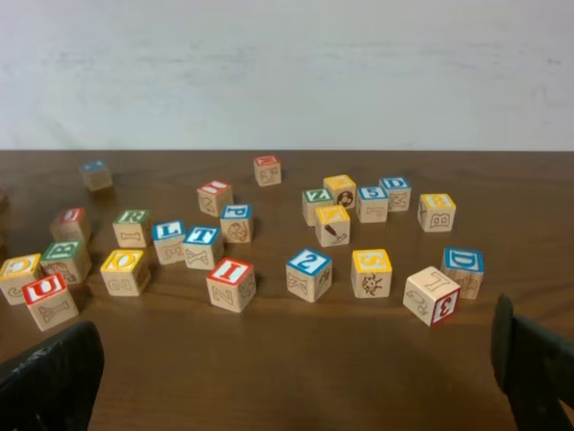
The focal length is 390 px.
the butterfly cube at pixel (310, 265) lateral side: right
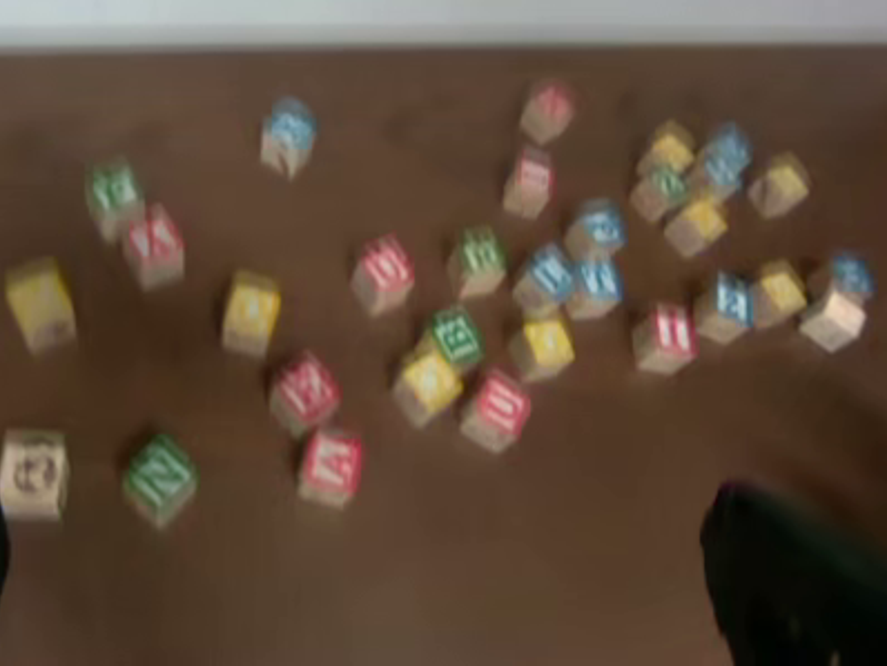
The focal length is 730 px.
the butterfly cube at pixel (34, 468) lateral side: left
